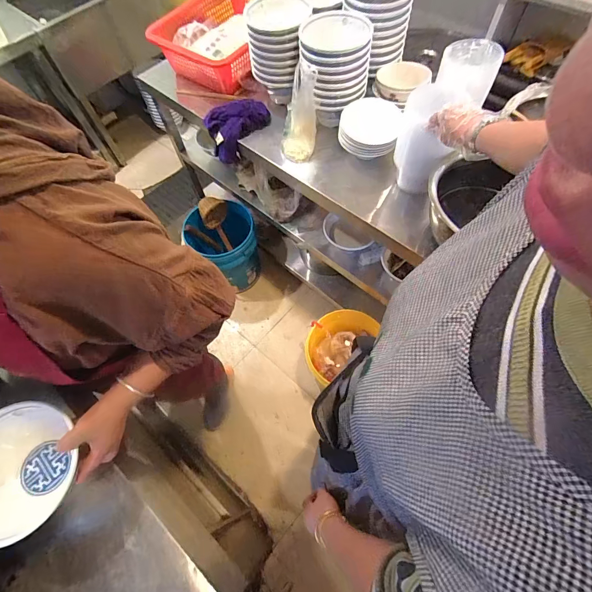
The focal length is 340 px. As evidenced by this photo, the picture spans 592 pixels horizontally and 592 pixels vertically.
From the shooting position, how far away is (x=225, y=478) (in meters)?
1.283

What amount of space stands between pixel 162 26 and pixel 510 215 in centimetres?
130.7

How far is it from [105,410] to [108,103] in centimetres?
192.5

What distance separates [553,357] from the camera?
173mm

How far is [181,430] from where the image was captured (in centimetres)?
131.3

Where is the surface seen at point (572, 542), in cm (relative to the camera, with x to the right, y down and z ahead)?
(11.2, 10.0, 13.8)

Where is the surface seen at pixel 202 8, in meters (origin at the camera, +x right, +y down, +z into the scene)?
(-0.320, -0.980, 1.161)

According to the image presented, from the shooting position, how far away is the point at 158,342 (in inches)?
19.42

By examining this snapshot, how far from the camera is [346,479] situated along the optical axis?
1.679 ft

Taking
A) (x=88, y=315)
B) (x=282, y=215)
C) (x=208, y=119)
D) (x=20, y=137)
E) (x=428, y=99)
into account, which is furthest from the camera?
(x=282, y=215)

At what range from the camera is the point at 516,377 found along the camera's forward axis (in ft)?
0.615

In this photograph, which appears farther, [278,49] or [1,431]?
[278,49]

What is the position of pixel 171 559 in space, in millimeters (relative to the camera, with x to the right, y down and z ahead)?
(-194, 409, 528)

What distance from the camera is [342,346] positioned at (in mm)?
1345

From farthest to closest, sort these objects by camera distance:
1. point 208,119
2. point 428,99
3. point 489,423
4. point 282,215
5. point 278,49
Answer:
point 282,215 > point 208,119 > point 278,49 > point 428,99 > point 489,423

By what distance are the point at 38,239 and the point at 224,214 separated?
1.219 metres

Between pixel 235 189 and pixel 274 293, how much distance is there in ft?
1.671

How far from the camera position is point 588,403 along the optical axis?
5.95 inches

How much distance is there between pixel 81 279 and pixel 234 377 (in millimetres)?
1117

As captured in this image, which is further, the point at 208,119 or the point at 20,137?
the point at 208,119

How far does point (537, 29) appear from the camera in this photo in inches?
46.28

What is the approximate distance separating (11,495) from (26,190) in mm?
494

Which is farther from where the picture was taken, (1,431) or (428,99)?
(428,99)
